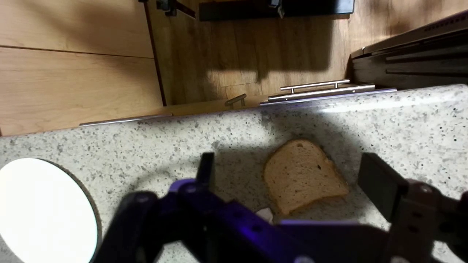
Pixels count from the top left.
open gripper how much for the bread?
a: 287 mm
b: 507 mm
c: 92 mm
d: 162 mm
-> c
hey which is further back, the bread or the white plate
a: the white plate
b: the bread
-> a
